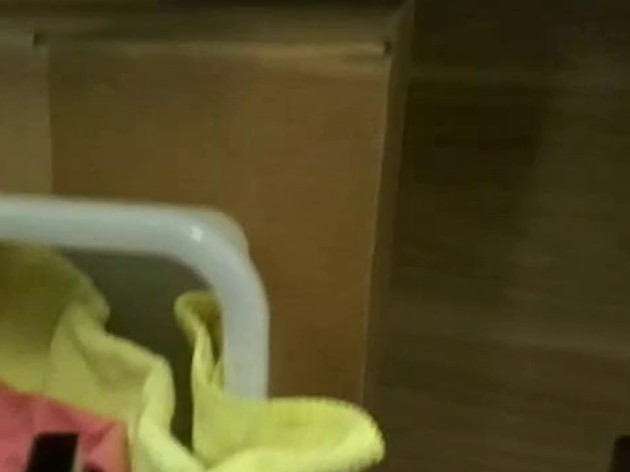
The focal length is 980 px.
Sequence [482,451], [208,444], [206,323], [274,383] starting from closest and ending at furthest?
[208,444] → [206,323] → [274,383] → [482,451]

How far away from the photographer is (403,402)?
70.7cm

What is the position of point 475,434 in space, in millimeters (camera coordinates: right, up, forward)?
(112, -141, 706)

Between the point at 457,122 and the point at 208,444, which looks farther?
the point at 457,122

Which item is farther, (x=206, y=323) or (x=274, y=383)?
(x=274, y=383)

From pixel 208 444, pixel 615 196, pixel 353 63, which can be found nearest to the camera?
pixel 208 444

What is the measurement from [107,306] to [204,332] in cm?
8.3

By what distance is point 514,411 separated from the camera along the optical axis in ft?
2.285

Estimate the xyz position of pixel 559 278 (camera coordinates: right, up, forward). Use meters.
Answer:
(0.155, -0.029, 0.665)

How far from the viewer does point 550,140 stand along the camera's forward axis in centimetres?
64.2

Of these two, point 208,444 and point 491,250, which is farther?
point 491,250

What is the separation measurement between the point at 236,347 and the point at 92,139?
0.134 metres

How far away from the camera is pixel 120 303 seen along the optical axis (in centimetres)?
40.1

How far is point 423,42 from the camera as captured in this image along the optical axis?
0.634 metres

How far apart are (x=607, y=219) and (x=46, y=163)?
382mm

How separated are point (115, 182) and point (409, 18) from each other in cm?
28.4

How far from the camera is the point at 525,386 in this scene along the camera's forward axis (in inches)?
27.16

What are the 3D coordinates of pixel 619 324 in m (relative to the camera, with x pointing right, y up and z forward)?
(0.194, -0.059, 0.668)

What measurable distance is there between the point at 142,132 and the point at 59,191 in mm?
45

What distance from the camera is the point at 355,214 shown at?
0.396 m

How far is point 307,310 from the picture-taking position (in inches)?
16.09

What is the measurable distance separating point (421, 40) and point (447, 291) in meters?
0.165

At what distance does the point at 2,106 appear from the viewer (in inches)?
15.77
